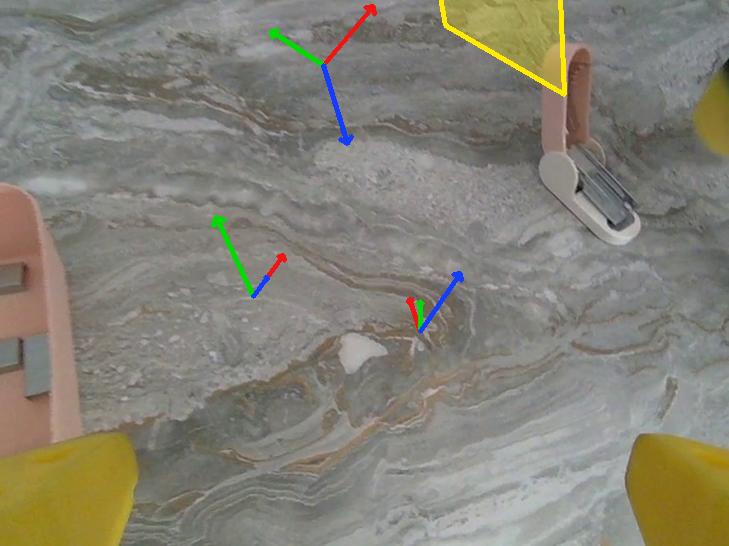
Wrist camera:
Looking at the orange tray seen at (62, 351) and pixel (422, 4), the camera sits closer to the orange tray seen at (62, 351).
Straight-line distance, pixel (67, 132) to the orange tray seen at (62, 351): 6 in.
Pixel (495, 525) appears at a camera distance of 8 in.
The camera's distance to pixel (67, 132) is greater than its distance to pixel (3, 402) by 3 in.
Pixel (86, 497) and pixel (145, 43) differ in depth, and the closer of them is pixel (86, 497).
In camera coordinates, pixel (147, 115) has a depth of 11 in.
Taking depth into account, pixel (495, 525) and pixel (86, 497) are 6 in apart.
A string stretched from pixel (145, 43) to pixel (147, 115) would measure 3 in.
